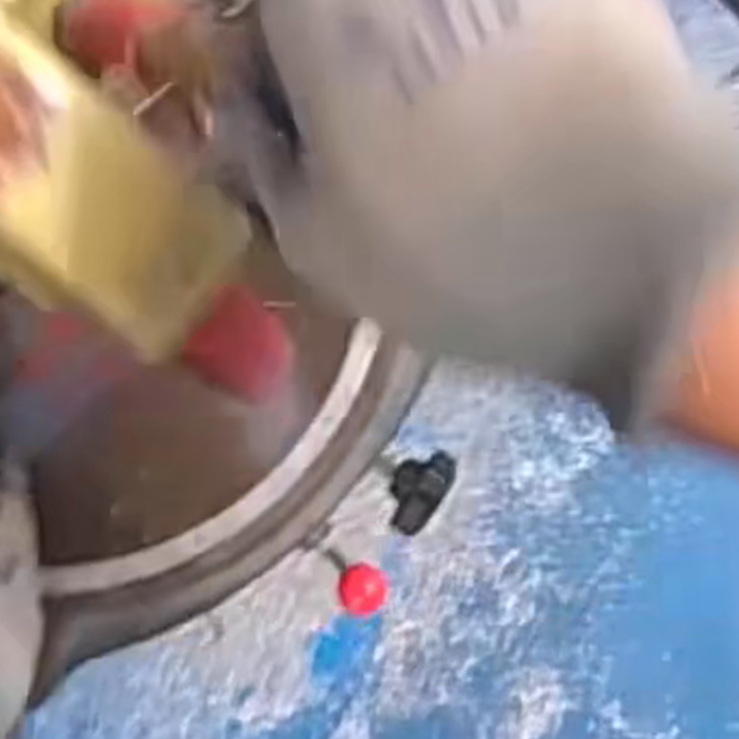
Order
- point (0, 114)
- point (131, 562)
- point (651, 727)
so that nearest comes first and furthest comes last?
point (0, 114) < point (131, 562) < point (651, 727)

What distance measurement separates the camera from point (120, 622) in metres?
0.685

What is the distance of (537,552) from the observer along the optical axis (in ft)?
4.615

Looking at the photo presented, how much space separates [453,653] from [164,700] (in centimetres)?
31.1

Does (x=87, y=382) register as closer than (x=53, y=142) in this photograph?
No

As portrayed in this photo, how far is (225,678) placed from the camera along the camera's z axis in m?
1.364

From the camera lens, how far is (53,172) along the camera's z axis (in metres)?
0.326

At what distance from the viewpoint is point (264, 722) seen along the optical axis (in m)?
1.365

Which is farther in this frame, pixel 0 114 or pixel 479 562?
pixel 479 562

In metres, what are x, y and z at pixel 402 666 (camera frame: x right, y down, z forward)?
(0.035, 0.315, 1.389)

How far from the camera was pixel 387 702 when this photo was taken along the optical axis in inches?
54.47

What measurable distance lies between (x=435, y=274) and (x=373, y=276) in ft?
0.049

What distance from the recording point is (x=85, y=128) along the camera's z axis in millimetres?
333

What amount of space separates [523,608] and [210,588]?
2.455 feet

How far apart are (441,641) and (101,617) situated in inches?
30.14

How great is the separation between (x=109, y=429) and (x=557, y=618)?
815 millimetres

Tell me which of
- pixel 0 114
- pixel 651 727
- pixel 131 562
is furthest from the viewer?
pixel 651 727

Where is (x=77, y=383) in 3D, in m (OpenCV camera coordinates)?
(-0.160, 0.007, 0.691)

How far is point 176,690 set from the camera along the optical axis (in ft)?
4.474

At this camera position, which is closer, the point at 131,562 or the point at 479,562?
the point at 131,562

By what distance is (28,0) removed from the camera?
437mm

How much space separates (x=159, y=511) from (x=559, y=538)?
0.779 metres

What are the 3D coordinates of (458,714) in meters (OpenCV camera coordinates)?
(0.094, 0.364, 1.389)
